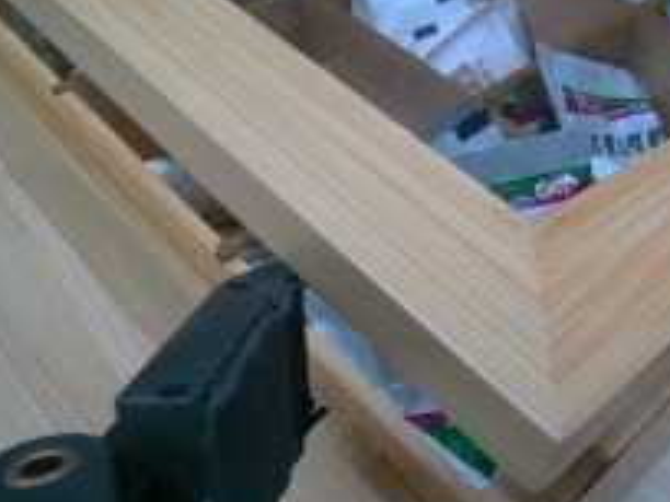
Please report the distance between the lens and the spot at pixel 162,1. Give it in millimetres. 150
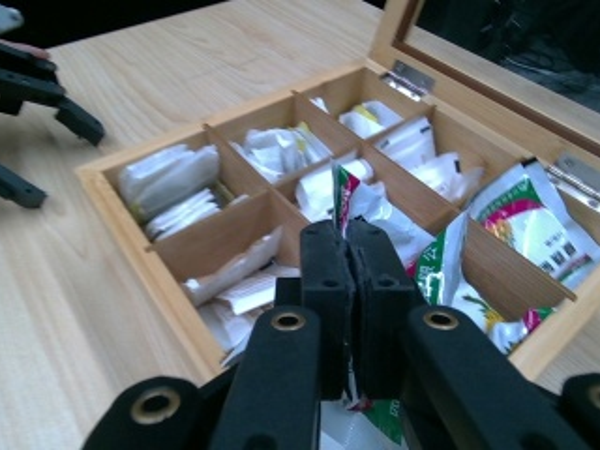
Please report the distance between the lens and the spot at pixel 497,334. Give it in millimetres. 181
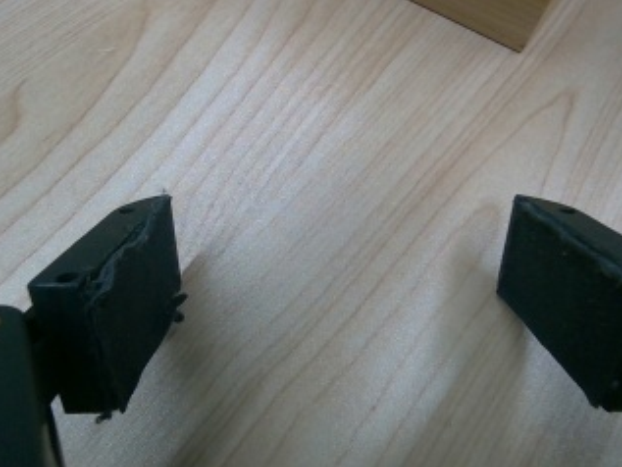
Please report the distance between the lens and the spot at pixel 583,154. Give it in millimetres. 117
